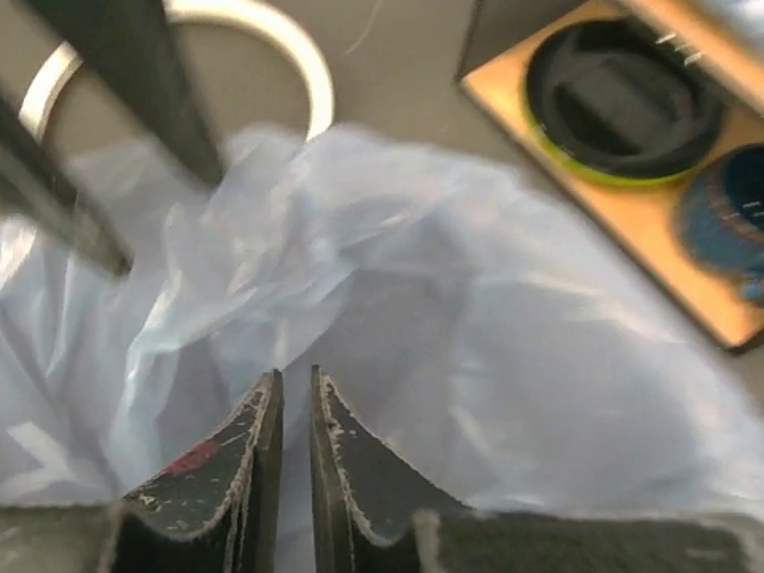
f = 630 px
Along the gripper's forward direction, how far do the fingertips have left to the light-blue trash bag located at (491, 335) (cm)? 3.5
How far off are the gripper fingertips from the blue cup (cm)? 37.5
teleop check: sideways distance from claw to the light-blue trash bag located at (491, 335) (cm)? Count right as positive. +5.9
